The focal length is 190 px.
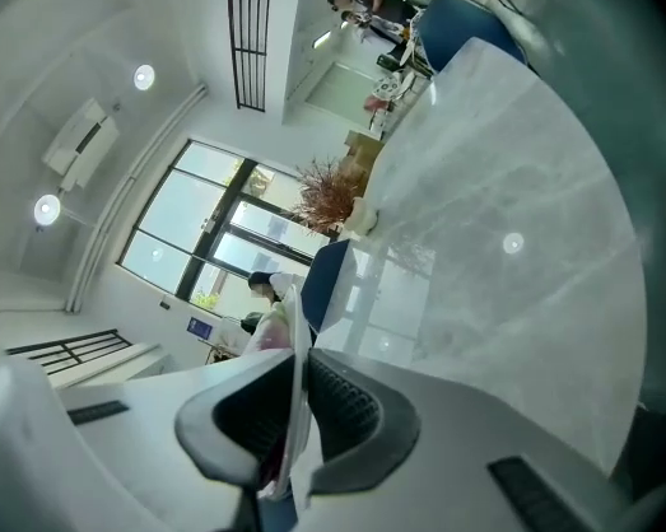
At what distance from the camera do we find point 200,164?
11.728 ft

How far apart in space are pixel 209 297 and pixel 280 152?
3490 mm

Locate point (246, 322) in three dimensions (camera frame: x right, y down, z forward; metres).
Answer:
(-1.375, 0.929, 2.856)

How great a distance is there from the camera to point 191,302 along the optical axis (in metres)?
3.258

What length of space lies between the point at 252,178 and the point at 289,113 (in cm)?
196.4

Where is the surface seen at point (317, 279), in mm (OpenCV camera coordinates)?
(-58, 51, 736)

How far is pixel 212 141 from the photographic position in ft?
11.282

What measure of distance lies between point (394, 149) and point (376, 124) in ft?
16.502

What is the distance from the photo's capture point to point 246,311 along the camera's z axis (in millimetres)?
3577

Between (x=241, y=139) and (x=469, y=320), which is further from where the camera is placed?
(x=241, y=139)

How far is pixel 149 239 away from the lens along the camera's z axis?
9.982 ft

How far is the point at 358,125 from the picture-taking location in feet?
14.467

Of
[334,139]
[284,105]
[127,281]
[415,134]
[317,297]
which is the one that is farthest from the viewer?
[334,139]

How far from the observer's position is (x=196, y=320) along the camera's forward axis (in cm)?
296.1

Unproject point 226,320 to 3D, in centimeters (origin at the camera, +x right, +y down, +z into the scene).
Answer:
(-180.4, 94.7, 293.6)

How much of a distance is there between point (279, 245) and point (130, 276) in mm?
3232

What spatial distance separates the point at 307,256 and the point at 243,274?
1371 mm

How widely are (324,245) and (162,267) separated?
352.3cm

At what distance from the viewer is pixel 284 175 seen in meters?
4.097

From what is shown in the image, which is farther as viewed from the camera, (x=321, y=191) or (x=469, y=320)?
(x=321, y=191)

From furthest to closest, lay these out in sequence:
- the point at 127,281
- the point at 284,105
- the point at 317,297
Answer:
1. the point at 284,105
2. the point at 127,281
3. the point at 317,297

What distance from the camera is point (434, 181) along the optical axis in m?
0.349

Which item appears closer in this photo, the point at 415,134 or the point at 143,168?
the point at 415,134
